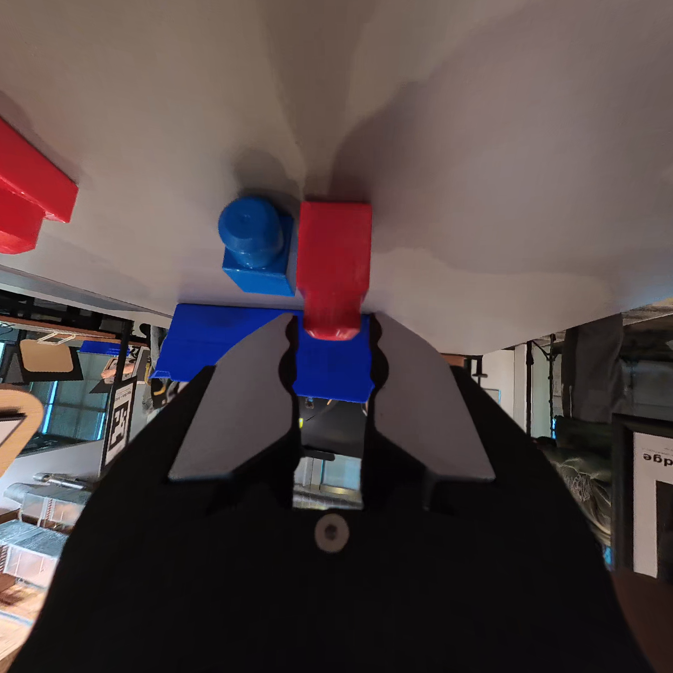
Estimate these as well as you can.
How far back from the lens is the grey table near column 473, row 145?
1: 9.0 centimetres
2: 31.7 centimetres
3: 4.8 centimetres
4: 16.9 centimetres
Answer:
1
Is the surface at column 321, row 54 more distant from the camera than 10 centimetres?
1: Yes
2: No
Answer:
2
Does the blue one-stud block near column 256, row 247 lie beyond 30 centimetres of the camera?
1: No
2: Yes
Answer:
1
